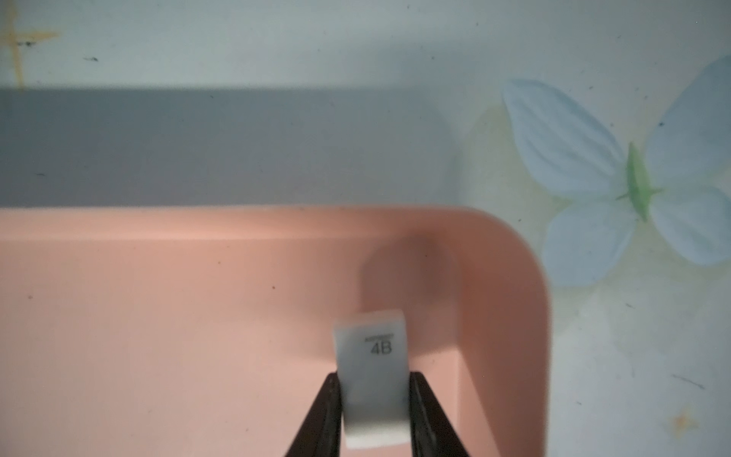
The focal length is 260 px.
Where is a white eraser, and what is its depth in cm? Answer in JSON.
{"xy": [371, 354], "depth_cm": 8.5}
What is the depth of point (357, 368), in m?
0.085
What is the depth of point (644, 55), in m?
0.107
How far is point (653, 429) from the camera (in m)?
0.118
